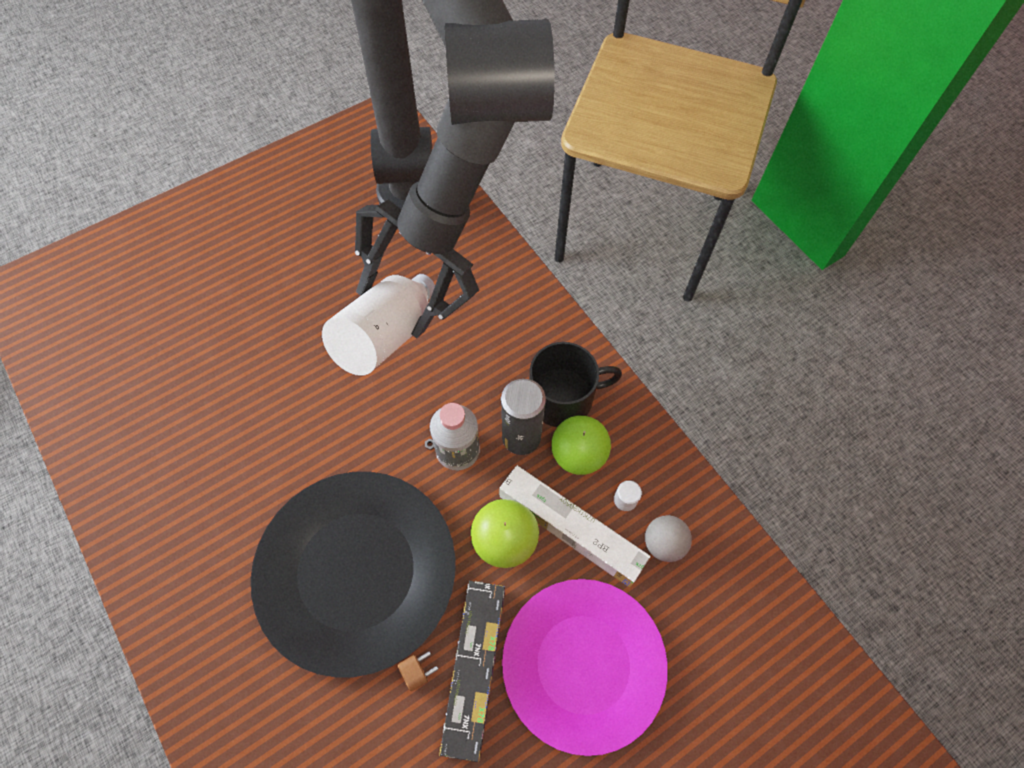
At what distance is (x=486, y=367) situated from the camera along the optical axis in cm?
104.6

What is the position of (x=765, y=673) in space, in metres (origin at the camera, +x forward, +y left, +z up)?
(0.871, -0.302, -0.345)

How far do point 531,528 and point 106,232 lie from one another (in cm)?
81.9

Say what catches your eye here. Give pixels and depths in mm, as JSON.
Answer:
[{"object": "charger", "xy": [415, 671], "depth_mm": 849}, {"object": "can", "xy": [522, 416], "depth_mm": 870}]

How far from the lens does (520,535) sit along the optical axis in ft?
2.85

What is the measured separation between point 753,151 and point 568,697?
131.8cm

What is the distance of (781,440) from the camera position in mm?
1867

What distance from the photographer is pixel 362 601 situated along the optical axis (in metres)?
0.90

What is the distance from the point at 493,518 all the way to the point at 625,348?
1.18 metres

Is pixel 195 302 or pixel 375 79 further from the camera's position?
pixel 195 302

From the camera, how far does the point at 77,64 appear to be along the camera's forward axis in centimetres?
242.8

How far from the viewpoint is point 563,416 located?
97.1 centimetres

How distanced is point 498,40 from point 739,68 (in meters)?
1.44

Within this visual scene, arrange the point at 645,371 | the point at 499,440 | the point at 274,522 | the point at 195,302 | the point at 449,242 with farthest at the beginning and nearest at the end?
the point at 645,371
the point at 195,302
the point at 499,440
the point at 274,522
the point at 449,242

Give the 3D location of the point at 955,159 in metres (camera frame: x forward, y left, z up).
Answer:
(2.279, -1.382, 0.700)

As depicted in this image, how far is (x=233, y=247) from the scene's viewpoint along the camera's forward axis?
1.13 meters

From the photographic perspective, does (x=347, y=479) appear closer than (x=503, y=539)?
No

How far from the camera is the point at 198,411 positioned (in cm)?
101.3
